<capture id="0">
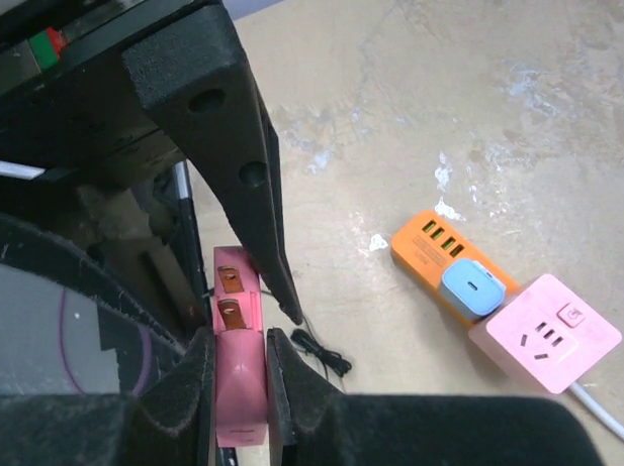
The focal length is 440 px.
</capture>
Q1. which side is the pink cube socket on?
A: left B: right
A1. B

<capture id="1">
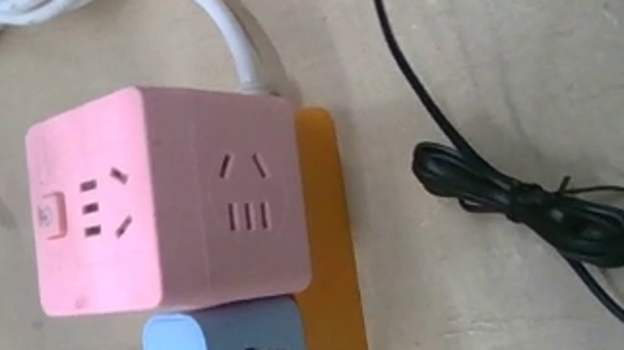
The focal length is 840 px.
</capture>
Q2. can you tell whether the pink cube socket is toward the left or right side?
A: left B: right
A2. A

